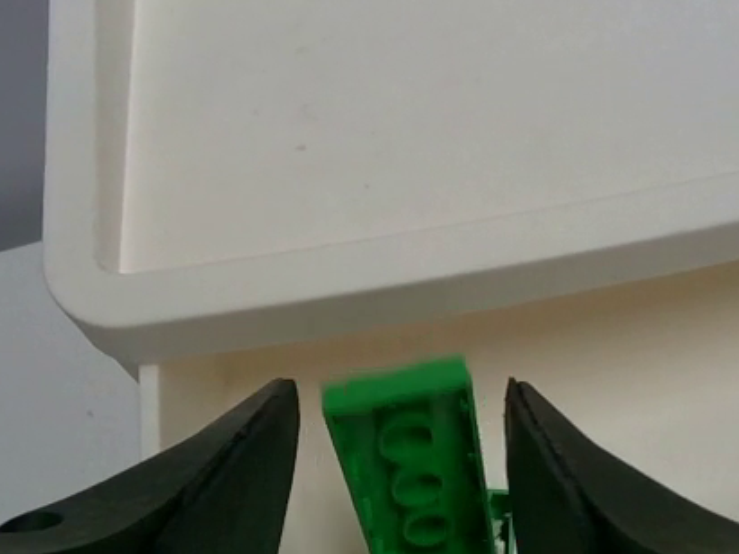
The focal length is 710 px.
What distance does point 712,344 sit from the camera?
24.8cm

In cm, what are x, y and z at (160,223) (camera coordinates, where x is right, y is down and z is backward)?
(-6.1, -1.5, -21.4)

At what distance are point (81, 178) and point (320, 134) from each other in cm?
7.1

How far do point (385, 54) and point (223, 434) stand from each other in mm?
169

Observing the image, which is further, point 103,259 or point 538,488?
point 103,259

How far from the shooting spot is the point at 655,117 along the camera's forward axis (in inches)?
8.44

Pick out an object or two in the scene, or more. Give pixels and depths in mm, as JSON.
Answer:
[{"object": "dark green lego", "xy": [412, 470], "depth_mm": 158}]

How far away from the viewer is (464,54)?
9.43 inches

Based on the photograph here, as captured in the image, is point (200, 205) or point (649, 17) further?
point (649, 17)

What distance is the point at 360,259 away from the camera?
0.611 ft

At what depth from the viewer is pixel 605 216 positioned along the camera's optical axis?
18.4 cm

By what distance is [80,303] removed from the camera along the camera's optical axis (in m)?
0.187

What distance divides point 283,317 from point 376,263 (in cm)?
2.8

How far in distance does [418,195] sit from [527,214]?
3.5 cm

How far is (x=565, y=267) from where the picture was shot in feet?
0.603

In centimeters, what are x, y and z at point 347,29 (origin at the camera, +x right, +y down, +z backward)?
(-0.7, -8.7, -25.4)

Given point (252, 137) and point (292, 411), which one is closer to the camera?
point (292, 411)

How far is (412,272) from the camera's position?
0.182 meters
